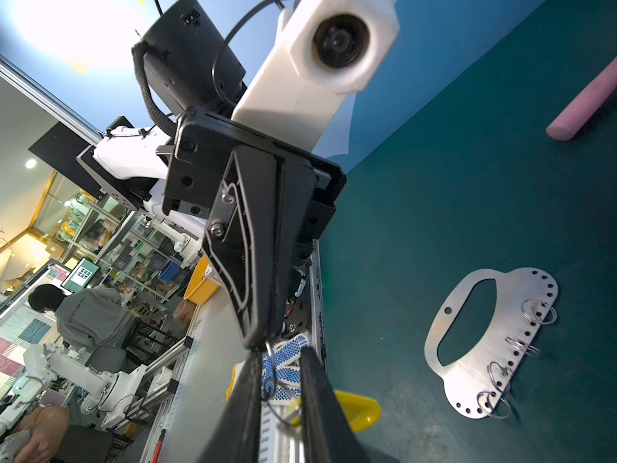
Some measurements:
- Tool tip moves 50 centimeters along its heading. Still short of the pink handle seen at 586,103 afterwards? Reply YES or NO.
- NO
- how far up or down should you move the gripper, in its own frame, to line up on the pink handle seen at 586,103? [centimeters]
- 5.7 centimeters up
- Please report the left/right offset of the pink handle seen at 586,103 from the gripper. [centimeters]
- 35.3 centimeters right
